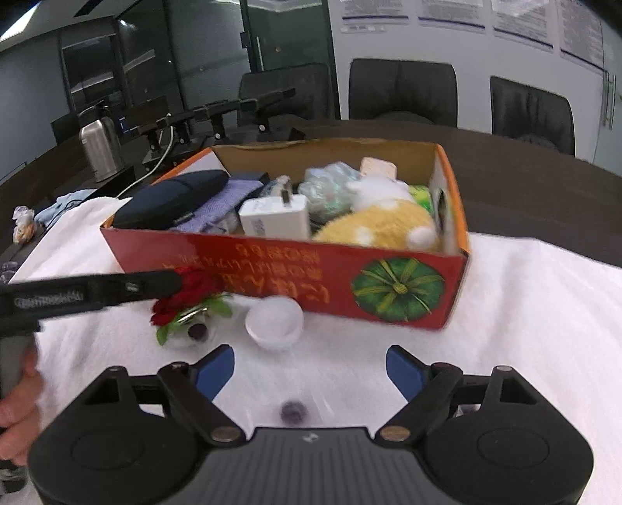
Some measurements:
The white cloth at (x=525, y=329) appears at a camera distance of 17.7 centimetres.
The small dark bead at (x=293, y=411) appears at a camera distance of 16.2 centimetres.
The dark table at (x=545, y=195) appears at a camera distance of 34.5 centimetres.
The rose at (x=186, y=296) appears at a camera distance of 18.6 centimetres.
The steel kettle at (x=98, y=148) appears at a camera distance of 65.7 centimetres.
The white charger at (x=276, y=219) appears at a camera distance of 23.2 centimetres.
